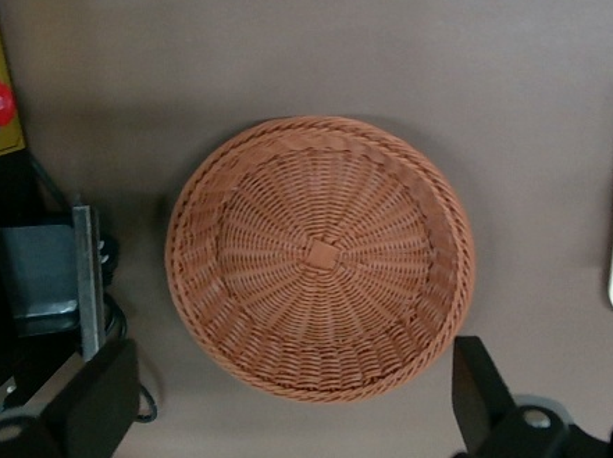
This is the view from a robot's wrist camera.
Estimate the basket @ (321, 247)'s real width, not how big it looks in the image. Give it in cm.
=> 29.0
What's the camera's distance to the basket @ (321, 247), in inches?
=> 21.6
